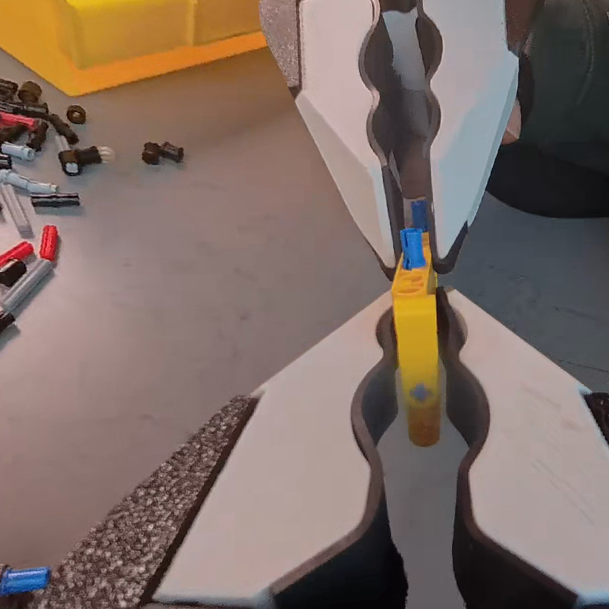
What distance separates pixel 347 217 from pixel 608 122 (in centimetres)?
16.1

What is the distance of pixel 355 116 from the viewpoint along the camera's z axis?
0.150 m

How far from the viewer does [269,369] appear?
21.0 centimetres

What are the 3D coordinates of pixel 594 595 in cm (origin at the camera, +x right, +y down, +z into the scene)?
(3.5, 3.5, 5.4)

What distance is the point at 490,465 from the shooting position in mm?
75

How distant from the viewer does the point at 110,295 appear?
223 millimetres

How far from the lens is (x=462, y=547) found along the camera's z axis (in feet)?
0.232

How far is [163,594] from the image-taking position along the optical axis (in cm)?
6.7

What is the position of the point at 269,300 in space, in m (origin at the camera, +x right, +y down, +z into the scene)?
(-0.011, -0.001, 0.233)

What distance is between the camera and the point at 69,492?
17.2cm

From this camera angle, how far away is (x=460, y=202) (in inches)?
5.17

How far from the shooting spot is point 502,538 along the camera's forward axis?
64 mm

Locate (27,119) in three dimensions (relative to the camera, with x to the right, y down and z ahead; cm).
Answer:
(-11.2, -7.8, 27.3)
